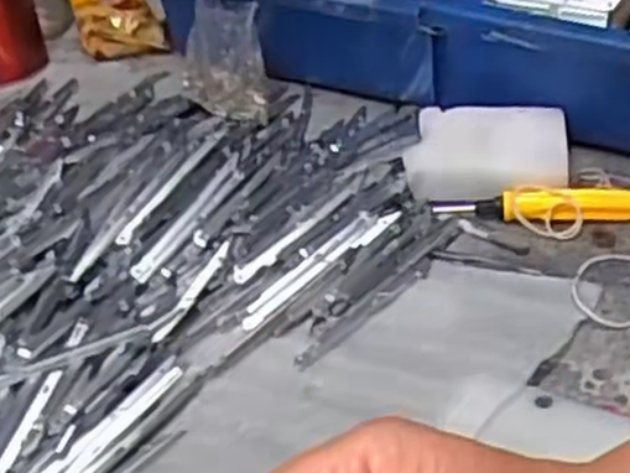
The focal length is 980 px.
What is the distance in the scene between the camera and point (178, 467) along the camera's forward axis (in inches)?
15.31

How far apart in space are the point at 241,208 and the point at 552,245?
15.3 cm

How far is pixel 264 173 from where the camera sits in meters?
0.500

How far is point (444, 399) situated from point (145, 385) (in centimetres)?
12.3

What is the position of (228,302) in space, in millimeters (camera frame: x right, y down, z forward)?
(-36, 30, 451)

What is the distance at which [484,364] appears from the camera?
1.330 ft

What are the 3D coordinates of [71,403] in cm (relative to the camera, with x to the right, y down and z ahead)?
(-9.3, 6.6, 40.4)

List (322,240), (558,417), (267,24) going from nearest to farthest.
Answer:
(558,417) < (322,240) < (267,24)

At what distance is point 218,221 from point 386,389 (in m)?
0.125

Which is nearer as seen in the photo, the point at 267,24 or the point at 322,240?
the point at 322,240

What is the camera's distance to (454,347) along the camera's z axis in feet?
1.372

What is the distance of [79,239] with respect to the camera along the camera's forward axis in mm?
466

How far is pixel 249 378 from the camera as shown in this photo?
0.423 meters

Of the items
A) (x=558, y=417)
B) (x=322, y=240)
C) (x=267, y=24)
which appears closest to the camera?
(x=558, y=417)

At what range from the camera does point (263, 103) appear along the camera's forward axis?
586mm

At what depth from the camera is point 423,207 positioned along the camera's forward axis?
49.0cm

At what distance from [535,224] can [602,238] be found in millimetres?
34

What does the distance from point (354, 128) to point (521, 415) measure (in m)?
0.238

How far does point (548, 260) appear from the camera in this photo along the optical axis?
0.464m

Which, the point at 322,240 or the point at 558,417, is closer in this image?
the point at 558,417

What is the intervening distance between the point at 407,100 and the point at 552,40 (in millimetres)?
116

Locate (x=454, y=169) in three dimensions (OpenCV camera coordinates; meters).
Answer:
(0.072, -0.034, 0.489)
